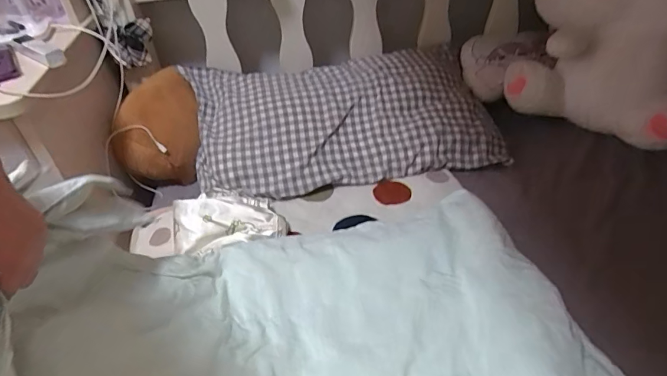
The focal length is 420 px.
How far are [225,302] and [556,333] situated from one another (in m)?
0.47

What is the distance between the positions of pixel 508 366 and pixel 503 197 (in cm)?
42.5

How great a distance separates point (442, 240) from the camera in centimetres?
71.1

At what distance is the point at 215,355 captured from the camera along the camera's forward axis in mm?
560

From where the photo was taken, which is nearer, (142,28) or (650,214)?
(650,214)

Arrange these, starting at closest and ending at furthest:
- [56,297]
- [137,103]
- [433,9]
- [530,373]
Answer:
[56,297], [530,373], [137,103], [433,9]

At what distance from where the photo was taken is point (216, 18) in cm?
101.1

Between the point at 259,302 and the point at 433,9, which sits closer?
the point at 259,302

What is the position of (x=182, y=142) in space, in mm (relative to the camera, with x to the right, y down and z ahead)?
(-339, -102, 924)

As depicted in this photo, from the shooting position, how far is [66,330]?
457mm

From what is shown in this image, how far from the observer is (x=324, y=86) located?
1001 millimetres

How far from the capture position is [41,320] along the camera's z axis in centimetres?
44.2

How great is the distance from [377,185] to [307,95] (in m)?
0.27

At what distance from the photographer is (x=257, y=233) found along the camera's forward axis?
794 mm

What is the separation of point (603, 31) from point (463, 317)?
712 mm

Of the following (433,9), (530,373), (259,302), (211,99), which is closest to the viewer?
(530,373)

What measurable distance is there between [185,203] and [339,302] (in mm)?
373

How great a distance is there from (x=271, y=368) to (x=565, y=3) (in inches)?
39.52

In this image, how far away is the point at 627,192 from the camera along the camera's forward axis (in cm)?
82.3

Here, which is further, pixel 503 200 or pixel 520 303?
pixel 503 200

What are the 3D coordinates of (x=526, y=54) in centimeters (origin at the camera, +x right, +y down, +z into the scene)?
(48.3, -33.6, 105.6)

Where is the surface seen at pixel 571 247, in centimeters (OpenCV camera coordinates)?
(43.8, 10.8, 79.8)

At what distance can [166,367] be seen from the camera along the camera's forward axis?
51.3cm
